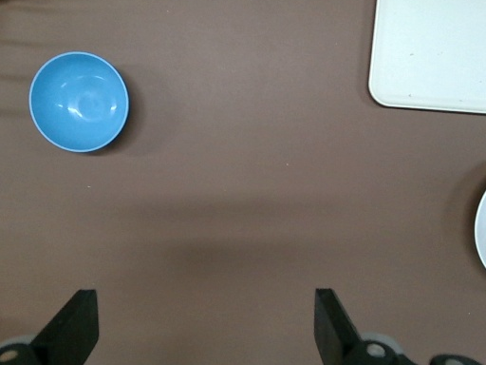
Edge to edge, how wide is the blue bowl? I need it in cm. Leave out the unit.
13.1

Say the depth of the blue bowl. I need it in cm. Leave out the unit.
53.4

